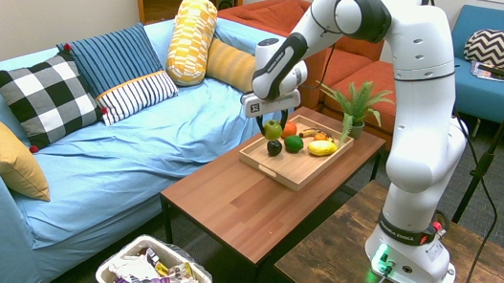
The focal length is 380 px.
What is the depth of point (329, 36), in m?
0.92
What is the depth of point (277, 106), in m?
1.29
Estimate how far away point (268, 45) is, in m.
1.13
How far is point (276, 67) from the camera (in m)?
1.02
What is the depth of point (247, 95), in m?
1.25
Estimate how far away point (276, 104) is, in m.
1.29
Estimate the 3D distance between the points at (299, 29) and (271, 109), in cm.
38.8
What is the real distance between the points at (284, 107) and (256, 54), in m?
0.23
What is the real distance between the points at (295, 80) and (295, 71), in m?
0.03
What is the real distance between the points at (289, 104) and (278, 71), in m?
0.29
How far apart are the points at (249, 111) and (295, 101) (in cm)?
16.3
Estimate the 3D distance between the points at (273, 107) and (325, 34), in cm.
40.8
